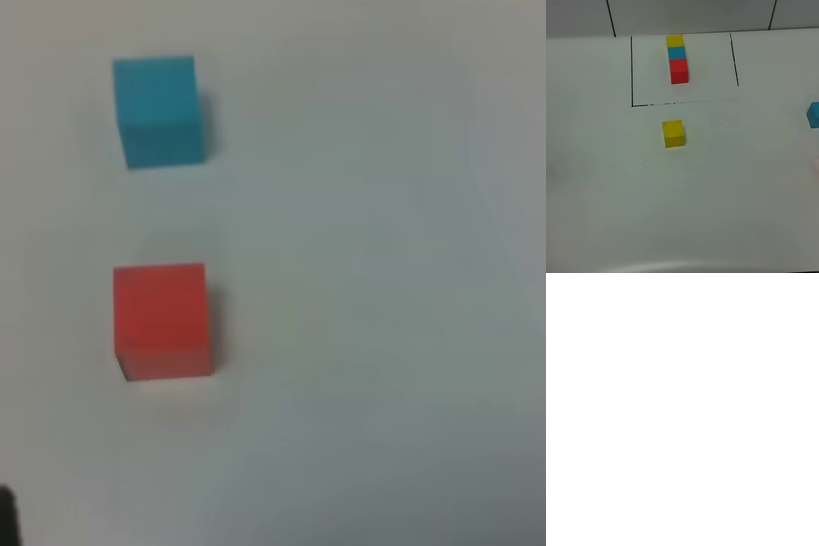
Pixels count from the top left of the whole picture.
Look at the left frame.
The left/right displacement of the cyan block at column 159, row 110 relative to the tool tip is 0.058 metres left.
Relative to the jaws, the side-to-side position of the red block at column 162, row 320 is 0.051 metres left.
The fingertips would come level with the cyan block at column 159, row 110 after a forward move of 0.292 metres.
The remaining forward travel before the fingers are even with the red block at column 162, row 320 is 0.210 metres.
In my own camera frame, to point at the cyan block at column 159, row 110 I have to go up.
